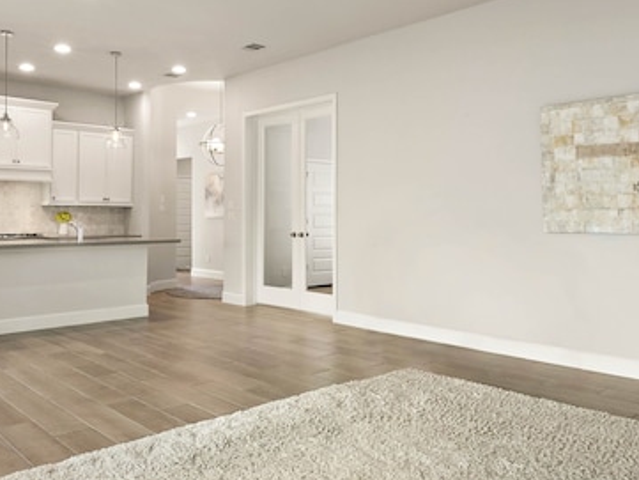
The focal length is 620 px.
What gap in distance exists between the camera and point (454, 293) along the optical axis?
18.2ft

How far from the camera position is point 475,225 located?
5397mm

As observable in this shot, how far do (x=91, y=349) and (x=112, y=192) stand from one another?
15.1 feet

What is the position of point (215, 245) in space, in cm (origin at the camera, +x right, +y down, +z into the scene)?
(-198, 12, 1180)

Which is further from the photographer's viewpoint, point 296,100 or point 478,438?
point 296,100

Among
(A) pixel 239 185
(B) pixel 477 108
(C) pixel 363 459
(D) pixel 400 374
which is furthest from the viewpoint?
(A) pixel 239 185

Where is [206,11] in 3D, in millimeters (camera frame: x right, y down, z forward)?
(-1000, -2009, 5666)

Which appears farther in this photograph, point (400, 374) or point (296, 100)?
point (296, 100)

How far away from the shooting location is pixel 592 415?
337 centimetres

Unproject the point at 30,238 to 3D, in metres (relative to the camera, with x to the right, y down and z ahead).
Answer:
(-3.89, -0.01, 8.43)

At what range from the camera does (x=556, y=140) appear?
4809mm

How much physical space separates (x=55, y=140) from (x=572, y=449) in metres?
7.91

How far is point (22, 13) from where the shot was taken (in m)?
5.75

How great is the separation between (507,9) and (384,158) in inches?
67.6

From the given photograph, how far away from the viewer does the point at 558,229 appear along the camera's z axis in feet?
15.7

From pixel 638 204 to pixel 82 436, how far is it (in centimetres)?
386

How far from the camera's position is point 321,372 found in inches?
174

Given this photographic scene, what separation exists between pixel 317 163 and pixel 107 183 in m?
3.64

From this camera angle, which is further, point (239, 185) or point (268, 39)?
point (239, 185)

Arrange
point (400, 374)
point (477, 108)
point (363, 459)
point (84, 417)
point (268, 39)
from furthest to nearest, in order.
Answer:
point (268, 39) > point (477, 108) > point (400, 374) > point (84, 417) > point (363, 459)

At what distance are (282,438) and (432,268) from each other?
312cm

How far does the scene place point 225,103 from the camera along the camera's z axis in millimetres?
8276

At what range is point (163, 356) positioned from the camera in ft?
16.1
